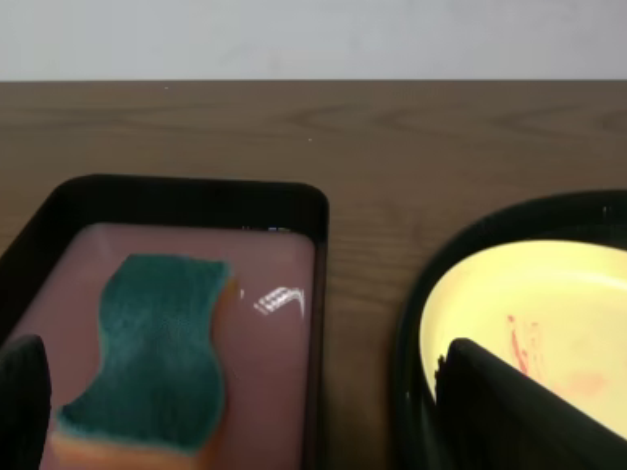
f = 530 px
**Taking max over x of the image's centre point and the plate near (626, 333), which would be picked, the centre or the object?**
the object

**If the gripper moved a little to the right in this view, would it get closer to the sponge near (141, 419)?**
no

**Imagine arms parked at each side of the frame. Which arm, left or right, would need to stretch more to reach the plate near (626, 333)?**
left

